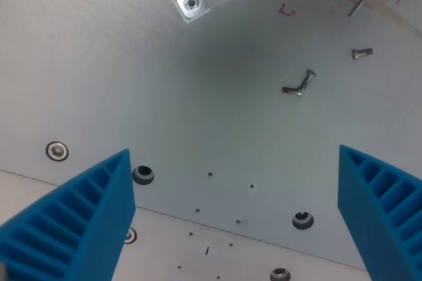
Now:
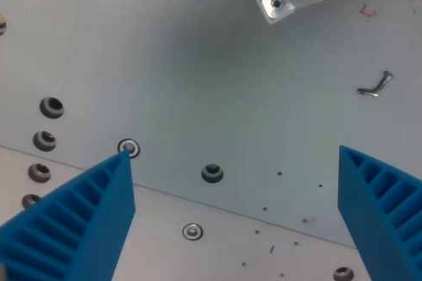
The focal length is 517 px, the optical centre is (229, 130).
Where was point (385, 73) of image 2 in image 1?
[308, 71]
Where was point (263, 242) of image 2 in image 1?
[198, 244]
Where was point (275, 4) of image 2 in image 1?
[189, 3]
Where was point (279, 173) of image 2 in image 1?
[210, 174]
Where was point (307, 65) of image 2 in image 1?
[230, 64]
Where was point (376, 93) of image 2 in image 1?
[299, 92]
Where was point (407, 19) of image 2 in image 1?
[324, 18]
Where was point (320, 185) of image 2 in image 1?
[251, 186]
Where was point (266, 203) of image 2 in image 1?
[199, 205]
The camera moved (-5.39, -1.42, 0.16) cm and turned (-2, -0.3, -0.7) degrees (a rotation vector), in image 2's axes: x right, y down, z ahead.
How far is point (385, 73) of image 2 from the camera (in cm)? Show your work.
In image 1: (308, 71)
Lens distortion: small
With the camera's turn undone = (308, 71) rotated by (2, 0.3, 0.7) degrees = (312, 54)
Parallax in x = 312 − 385 = -73 px
Pixels from centre = 312 − 229 = 83 px
Depth = (focal length × move right − pixels from centre × move ahead) ÷ parallax = (517 × (-5.39) − 83 × 0.16) ÷ (-73) = (-2786.63 − 13.28) ÷ (-73) = -2799.91 ÷ (-73) = 38.4 cm
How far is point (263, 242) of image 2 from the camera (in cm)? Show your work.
In image 1: (198, 244)
Lens distortion: small
With the camera's turn undone = (198, 244) rotated by (2, 0.3, 0.7) degrees = (200, 225)
Parallax in x = 200 − 263 = -63 px
Pixels from centre = 200 − 229 = -29 px
Depth = (focal length × move right − pixels from centre × move ahead) ÷ parallax = (517 × (-5.39) − (-29) × 0.16) ÷ (-63) = (-2786.63 − (-4.64)) ÷ (-63) = -2781.99 ÷ (-63) = 44.2 cm
